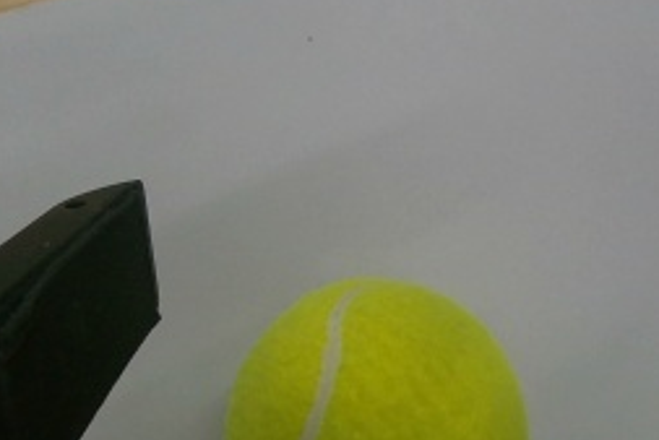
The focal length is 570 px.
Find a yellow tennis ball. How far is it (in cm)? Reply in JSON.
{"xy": [378, 397], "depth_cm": 10.0}
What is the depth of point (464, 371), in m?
0.106
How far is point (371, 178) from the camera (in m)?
0.195
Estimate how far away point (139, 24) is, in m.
0.200
